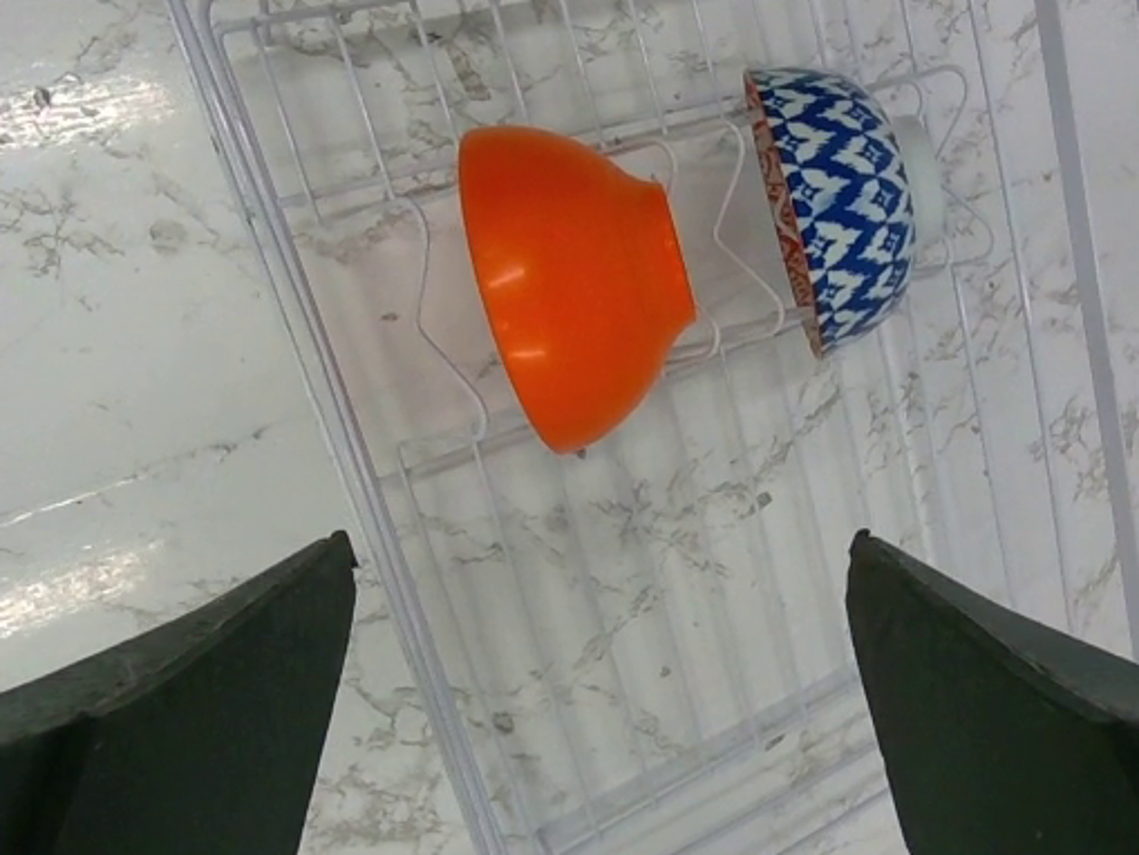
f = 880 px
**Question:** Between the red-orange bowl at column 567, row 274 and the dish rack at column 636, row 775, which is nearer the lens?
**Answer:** The red-orange bowl, it seems.

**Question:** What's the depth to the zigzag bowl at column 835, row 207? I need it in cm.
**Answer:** Close to 29.3 cm.

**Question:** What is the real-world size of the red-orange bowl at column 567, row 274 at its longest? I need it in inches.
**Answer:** I make the red-orange bowl at column 567, row 274 about 3.8 in.

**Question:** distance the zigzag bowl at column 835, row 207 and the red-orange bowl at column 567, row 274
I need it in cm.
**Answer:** ~10.1 cm

